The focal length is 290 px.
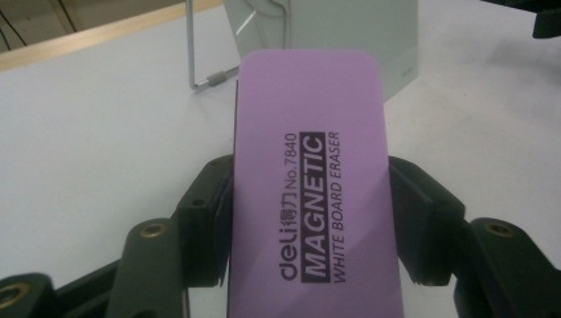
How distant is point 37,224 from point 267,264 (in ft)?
0.623

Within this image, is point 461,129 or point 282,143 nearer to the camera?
point 282,143

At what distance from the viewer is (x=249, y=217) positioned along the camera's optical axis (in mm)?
84

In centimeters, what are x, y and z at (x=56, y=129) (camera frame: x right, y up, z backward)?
(-19.7, 2.6, -25.0)

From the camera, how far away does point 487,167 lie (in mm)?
232

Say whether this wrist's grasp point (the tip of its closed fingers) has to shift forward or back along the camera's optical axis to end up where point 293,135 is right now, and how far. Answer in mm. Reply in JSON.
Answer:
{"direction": "back", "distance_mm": 24}

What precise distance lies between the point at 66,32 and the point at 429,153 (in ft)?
4.921

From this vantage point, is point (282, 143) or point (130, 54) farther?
point (130, 54)

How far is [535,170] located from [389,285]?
0.234m

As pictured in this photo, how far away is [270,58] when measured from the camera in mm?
96

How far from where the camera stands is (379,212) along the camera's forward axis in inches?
3.38

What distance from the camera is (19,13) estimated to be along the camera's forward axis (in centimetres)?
105.4

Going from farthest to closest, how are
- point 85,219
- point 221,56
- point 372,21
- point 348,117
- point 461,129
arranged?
point 221,56
point 461,129
point 372,21
point 85,219
point 348,117

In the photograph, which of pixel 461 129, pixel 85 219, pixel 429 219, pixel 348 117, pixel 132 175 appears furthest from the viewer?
pixel 461 129

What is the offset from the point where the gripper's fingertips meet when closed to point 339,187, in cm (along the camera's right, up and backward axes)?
(0.8, -0.1, 2.6)

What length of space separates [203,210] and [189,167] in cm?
16.5

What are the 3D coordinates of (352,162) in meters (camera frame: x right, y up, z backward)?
(0.022, -0.001, -0.089)

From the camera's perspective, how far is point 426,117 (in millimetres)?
273

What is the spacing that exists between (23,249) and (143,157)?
9.3 cm

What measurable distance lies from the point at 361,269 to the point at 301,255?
0.018 metres

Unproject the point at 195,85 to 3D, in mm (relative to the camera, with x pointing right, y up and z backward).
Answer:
(-85, 73, -285)

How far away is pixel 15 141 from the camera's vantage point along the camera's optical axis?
0.782 ft

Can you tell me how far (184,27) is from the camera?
38.6cm

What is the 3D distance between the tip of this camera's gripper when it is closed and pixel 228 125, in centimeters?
16.2

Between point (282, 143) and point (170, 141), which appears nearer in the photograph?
point (282, 143)

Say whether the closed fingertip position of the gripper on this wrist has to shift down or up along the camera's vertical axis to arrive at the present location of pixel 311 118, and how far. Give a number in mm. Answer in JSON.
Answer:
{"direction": "up", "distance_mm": 20}

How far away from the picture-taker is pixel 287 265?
8.2 cm
